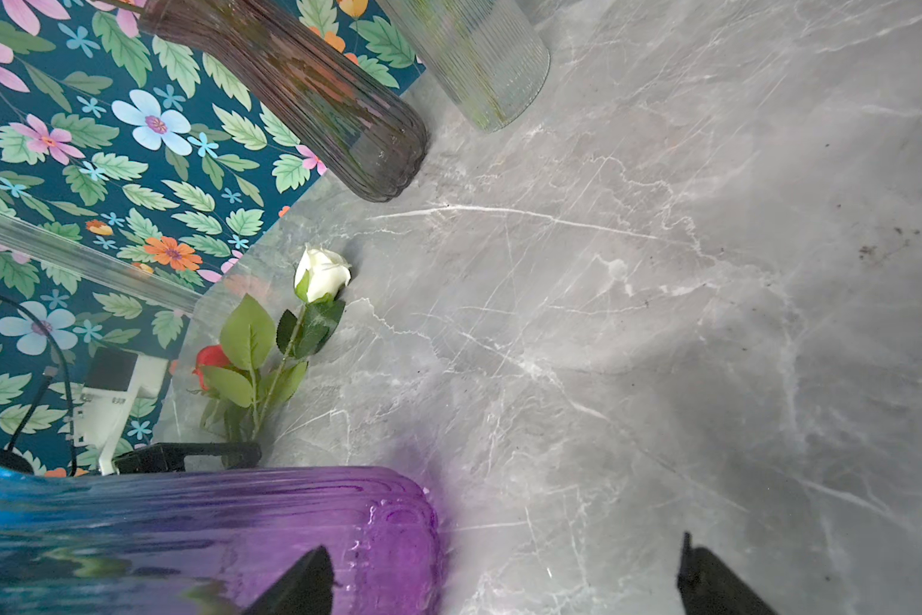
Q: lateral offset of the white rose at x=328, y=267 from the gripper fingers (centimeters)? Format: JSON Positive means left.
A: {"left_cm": 17.3}
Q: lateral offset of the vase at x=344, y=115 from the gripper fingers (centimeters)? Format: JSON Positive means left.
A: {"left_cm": 14.0}
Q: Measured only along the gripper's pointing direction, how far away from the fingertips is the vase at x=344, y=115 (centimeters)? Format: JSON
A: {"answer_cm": 34.7}
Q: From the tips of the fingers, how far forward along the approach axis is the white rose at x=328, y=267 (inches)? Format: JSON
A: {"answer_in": 13.1}
